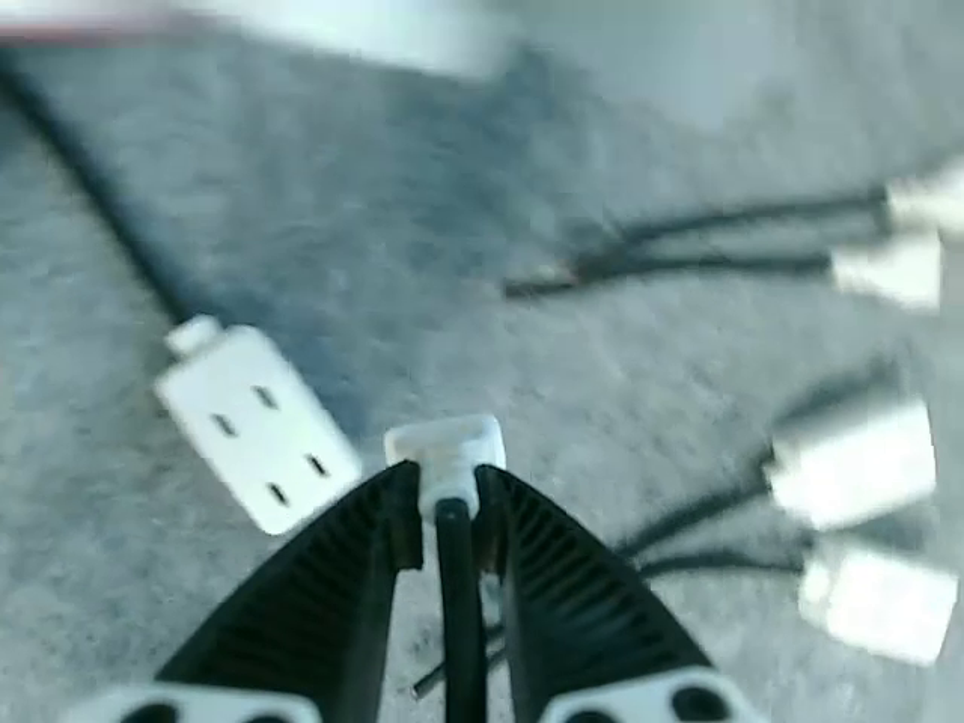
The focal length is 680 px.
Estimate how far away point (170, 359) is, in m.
0.187
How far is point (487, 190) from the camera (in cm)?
20.8
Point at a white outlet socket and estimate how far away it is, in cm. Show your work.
Position in the image: (258, 430)
Edges: (199, 455), (302, 378)
Span in pixels = √((302 − 199)² + (455 − 378)²) = 129 px
Physical span ≈ 3.2 cm
Depth = focal length × physical span / span in pixels = 680 × 3.2 / 129 = 16.9 cm
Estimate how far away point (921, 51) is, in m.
0.247
